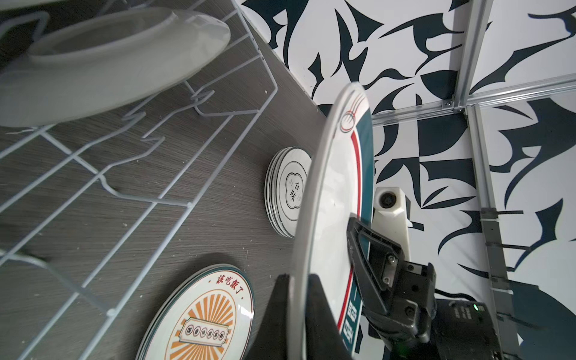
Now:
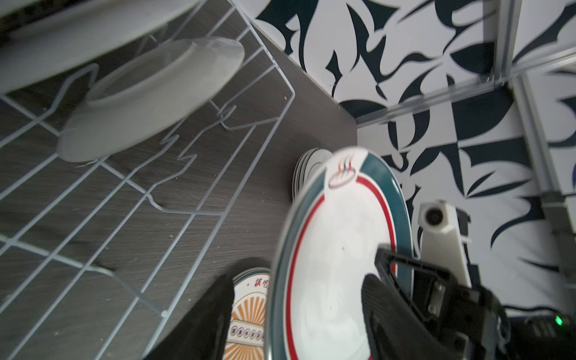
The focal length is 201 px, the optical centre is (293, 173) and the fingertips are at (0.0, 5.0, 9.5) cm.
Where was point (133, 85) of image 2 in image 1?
[94, 47]
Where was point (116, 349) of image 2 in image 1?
[42, 352]
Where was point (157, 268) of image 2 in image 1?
[106, 259]
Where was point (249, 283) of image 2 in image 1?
[211, 279]
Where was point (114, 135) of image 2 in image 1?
[63, 100]
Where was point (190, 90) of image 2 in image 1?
[163, 63]
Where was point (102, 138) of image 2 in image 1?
[47, 101]
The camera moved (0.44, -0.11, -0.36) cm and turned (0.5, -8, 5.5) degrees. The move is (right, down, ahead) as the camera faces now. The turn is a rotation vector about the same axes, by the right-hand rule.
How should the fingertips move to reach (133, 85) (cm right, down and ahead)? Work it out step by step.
In image 1: (94, 47)
Lens distortion: small
Without the rotation = (94, 47) rotated by (-0.5, 8, -5.5) degrees = (135, 80)
Parallax in y = 80 - 85 = -5 px, too small to triangulate
Estimated depth: about 15.0 cm
Right of the camera: about -12.0 cm
Down from the camera: about -6.2 cm
From the fingertips = (right, down, depth) - fingertips = (-12.0, -6.2, 15.0) - (0.0, 5.0, 9.5) = (-12.0, -11.2, 5.5) cm
If I closed now, would that point be between the fingertips? no
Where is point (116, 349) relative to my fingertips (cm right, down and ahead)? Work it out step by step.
In image 1: (42, 352)
Lens distortion: small
Without the rotation = (42, 352) rotated by (-0.5, 8, -5.5) degrees = (117, 349)
Parallax in x = 117 - 116 = 1 px, too small to triangulate
Estimated depth: about 20.9 cm
Right of the camera: about -18.5 cm
Down from the camera: about 17.1 cm
From the fingertips = (right, down, depth) - fingertips = (-18.5, 17.1, 20.9) - (0.0, 5.0, 9.5) = (-18.5, 12.1, 11.4) cm
If I closed now, would that point be between the fingertips? no
